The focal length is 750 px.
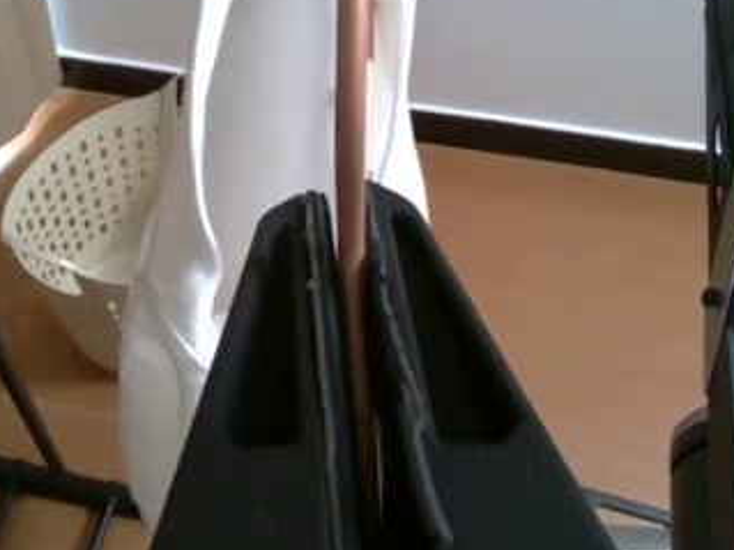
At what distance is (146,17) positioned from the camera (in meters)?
1.558

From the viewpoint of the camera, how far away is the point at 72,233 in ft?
4.367

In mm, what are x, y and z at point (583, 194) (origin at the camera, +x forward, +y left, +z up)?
(1643, -446, 172)

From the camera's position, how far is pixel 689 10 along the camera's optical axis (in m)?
1.354

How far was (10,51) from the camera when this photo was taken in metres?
1.456

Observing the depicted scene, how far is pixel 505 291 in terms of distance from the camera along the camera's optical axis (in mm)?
1481

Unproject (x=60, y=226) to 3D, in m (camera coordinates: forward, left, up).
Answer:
(1.299, 0.556, 0.087)

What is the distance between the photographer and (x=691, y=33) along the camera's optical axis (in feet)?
4.568

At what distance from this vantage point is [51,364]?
4.211 feet

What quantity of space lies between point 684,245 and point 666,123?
245mm

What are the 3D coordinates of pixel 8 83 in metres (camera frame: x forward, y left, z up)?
(1.472, 0.750, 0.398)

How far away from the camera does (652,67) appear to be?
1.457 metres

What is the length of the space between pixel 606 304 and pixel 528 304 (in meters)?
0.145

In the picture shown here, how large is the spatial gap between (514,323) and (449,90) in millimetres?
501

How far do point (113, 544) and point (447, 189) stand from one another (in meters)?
0.964

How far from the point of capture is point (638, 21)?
1.386 metres

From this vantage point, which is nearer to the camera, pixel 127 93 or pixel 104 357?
pixel 104 357

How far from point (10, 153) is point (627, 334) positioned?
1.299m

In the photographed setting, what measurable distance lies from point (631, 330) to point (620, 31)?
54.5cm
